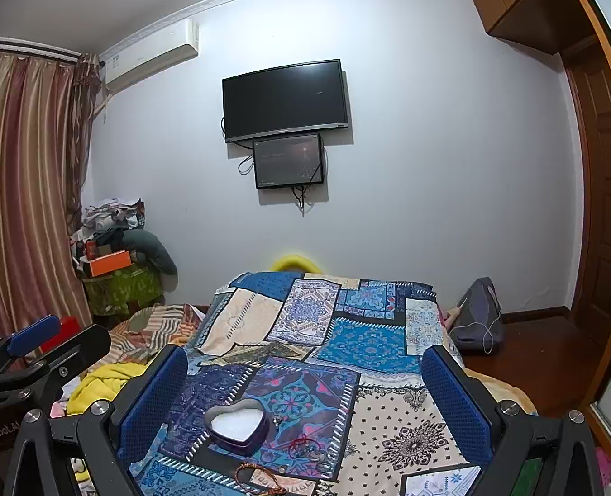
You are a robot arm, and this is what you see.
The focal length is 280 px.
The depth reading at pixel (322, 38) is 1.39 m.
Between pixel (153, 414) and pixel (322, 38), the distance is 1.92 m.
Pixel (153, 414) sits 0.07 m from the camera.
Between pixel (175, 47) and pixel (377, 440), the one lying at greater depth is pixel (175, 47).
